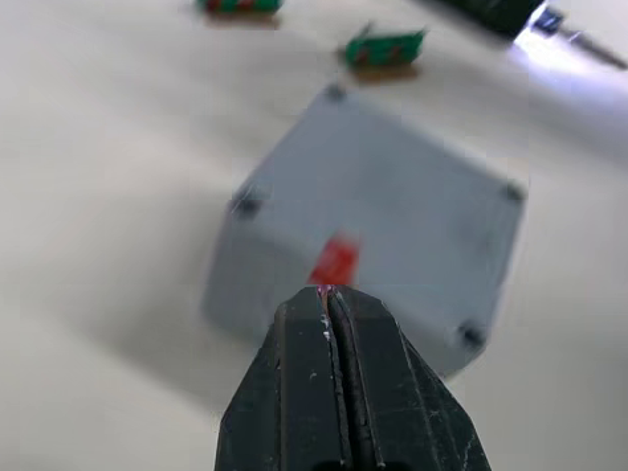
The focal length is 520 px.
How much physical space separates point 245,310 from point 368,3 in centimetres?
24.9

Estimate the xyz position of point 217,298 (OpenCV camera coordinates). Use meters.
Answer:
(-0.030, 0.020, 0.161)

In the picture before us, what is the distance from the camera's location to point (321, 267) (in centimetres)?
13.9

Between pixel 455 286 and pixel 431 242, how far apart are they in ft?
0.048

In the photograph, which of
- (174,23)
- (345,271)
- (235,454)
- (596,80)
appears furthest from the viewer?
(596,80)

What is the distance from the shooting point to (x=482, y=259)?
0.159m

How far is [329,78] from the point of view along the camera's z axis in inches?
10.82

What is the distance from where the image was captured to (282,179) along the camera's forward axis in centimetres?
15.4

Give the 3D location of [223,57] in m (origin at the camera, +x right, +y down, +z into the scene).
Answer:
(-0.045, -0.088, 0.258)

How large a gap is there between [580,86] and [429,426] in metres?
0.362

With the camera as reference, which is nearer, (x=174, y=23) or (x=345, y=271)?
(x=345, y=271)

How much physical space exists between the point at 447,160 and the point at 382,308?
10.3cm

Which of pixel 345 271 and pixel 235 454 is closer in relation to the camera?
pixel 235 454

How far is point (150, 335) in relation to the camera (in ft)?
0.522

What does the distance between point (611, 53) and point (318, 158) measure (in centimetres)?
34.5

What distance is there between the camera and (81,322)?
15.4cm

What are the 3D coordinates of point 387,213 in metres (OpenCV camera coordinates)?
(0.022, -0.006, 0.158)

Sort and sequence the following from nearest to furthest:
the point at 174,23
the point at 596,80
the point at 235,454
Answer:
the point at 235,454
the point at 174,23
the point at 596,80

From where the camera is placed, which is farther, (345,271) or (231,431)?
(345,271)

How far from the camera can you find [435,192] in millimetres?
163

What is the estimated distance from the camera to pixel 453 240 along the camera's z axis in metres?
0.159

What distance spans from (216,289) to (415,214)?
6.4cm

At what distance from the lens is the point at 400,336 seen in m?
0.073
